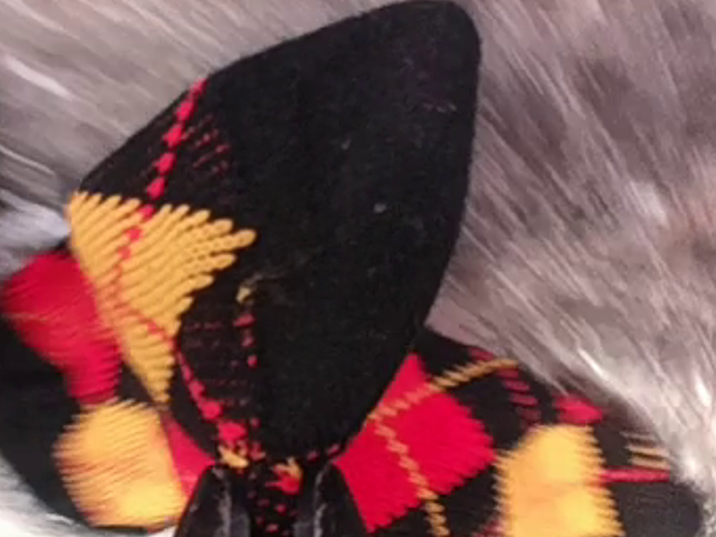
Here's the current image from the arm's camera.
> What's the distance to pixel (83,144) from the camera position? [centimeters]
17.5 centimeters.
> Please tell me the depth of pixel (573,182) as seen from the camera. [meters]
0.168 meters.
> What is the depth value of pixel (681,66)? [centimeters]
16.2 centimeters.
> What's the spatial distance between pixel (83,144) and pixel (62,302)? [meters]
0.042 meters.
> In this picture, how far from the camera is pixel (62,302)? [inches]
6.6 inches.
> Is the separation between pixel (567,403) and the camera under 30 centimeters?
Yes.
